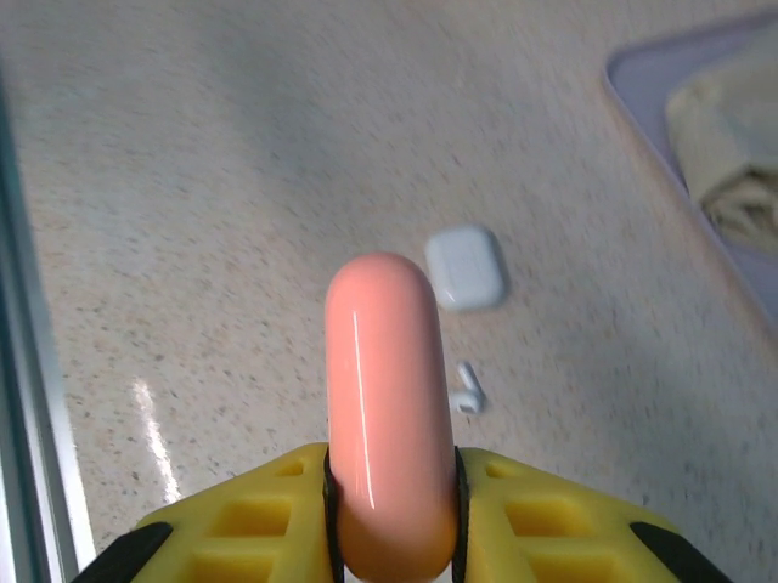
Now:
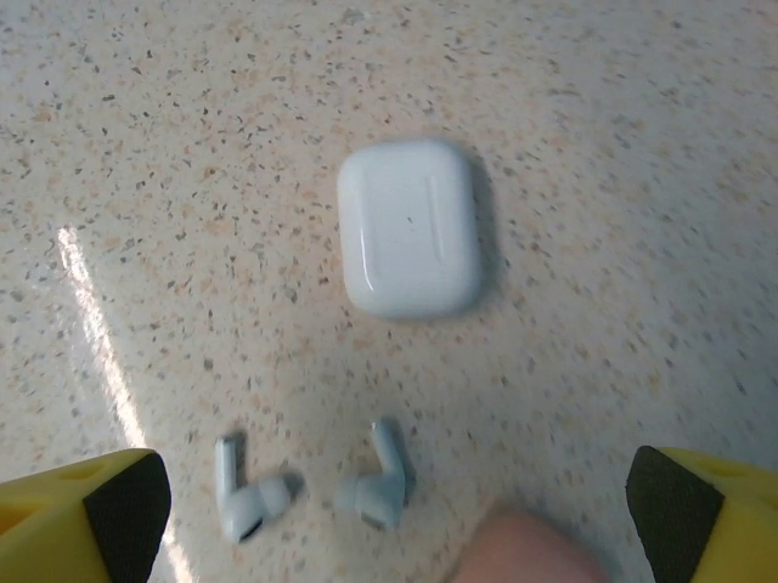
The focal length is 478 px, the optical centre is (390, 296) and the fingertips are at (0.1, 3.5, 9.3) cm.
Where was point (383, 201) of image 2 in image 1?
[450, 255]
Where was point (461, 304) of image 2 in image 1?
[495, 298]
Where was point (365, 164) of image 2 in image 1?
[439, 241]
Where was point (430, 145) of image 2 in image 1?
[469, 228]
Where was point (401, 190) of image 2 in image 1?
[458, 249]
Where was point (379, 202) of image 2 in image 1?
[449, 256]
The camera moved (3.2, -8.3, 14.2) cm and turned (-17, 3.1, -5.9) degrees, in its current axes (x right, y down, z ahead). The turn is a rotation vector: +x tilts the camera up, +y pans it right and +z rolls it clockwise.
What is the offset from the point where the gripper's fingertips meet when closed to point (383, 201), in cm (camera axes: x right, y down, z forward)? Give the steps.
Match in image 1: (450, 255)
Lens distortion: small
Corrected for the turn = (450, 255) rotated by (17, -3.1, 5.9) degrees = (439, 110)
Parallax in y = 110 - 201 = -91 px
Pixels from centre = 110 - 296 = -186 px
Depth = (focal length * move down - pixels from centre * move ahead) / parallax = (478 * (-8.3) - (-186) * 14.2) / (-91) = (-3967.4 - (-2641.2)) / (-91) = -1326.2 / (-91) = 14.6 cm
Right of the camera = (x - centre x) * depth / focal length = (383 - 390) * 14.6 / 478 = -0.2 cm
Down from the camera = (y - centre y) * depth / focal length = (201 - 296) * 14.6 / 478 = -2.9 cm
From the fingertips = (right, down, depth) - fingertips = (-0.2, -2.9, 14.6) - (0.1, 3.5, 9.3) = (-0.3, -6.4, 5.3) cm
Would the fingertips close on that exact spot? no
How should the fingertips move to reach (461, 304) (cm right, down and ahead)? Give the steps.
Match in image 1: (495, 298)
Lens distortion: small
Corrected for the turn = (495, 298) rotated by (17, -3.1, 5.9) degrees = (478, 163)
Parallax in y = 163 - 304 = -141 px
Pixels from centre = 163 - 296 = -133 px
Depth = (focal length * move down - pixels from centre * move ahead) / parallax = (478 * (-8.3) - (-133) * 14.2) / (-141) = (-3967.4 - (-1888.6)) / (-141) = -2078.8 / (-141) = 14.7 cm
Right of the camera = (x - centre x) * depth / focal length = (461 - 390) * 14.7 / 478 = 2.2 cm
Down from the camera = (y - centre y) * depth / focal length = (304 - 296) * 14.7 / 478 = 0.2 cm
From the fingertips = (right, down, depth) - fingertips = (2.2, 0.2, 14.7) - (0.1, 3.5, 9.3) = (2.1, -3.3, 5.4) cm
Would the fingertips close on that exact spot? no
